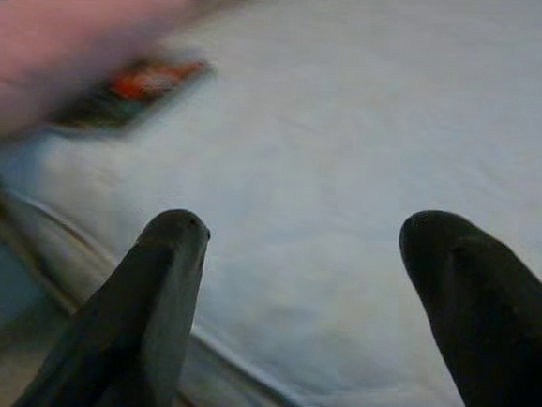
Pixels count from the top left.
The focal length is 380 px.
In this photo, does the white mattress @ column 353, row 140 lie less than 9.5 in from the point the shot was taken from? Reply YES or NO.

NO

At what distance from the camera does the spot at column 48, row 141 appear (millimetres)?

508 mm or so.

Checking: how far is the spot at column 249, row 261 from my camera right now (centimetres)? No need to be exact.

Close to 30 cm.

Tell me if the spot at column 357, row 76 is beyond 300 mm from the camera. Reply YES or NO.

YES

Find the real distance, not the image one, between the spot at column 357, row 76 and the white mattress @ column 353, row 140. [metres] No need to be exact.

roughly 0.17 m

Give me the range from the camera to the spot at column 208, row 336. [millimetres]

Somewhere near 295 mm.

